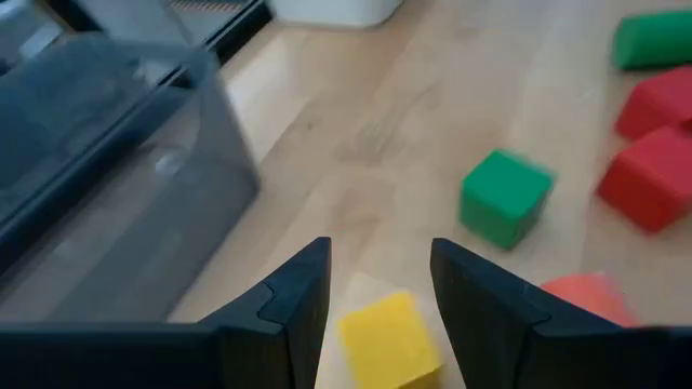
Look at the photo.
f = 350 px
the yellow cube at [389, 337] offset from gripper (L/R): 4mm to the right
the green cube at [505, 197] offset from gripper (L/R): 56mm to the right
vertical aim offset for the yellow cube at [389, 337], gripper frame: 32mm down
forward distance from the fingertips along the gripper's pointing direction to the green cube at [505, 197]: 43mm
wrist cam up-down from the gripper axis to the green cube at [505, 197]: 5mm up
